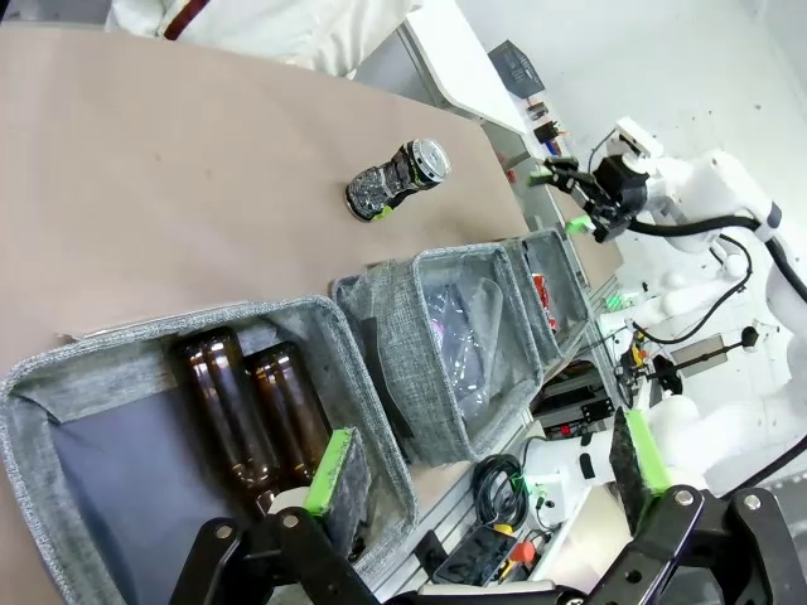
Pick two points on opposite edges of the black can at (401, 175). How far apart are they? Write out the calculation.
Actual span ≈ 13.3 cm
Edge pixels: (349, 206), (443, 151)
Span in pixels = √((443 - 349)² + (206 - 151)²) = 109 px
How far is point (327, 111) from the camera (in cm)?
59.3
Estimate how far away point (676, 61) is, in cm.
238.9
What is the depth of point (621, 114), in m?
2.760
